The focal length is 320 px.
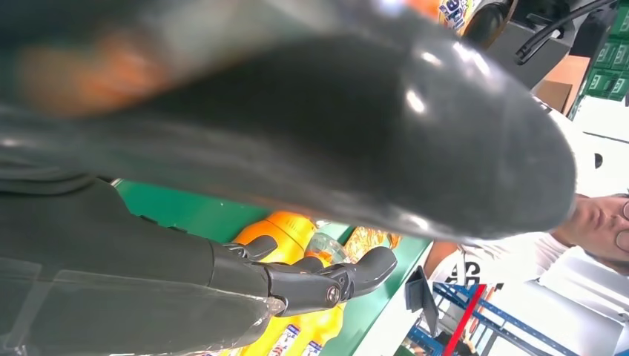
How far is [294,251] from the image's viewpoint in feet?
1.05

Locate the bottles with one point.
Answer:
(285, 231)

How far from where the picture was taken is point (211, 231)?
312 millimetres

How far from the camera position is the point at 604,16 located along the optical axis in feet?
5.12

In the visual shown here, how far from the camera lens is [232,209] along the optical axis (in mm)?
320

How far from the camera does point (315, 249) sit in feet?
1.41

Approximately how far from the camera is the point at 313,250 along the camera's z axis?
42.9cm
